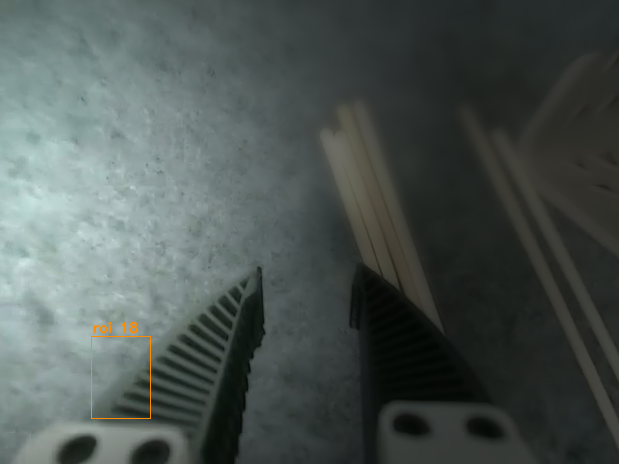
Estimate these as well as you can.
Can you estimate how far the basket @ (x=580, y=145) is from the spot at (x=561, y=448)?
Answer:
5.7 inches
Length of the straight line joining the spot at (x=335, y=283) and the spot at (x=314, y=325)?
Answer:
0.8 inches
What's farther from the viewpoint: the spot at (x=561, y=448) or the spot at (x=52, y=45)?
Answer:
the spot at (x=561, y=448)
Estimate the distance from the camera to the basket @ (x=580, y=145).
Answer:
6.6 inches
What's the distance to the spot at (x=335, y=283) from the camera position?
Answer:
7.7 inches
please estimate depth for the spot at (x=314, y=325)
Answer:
7.7 inches
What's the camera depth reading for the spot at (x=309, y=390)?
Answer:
7.7 inches
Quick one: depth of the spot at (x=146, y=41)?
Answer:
7.2 inches
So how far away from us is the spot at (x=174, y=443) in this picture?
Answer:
2.7 inches
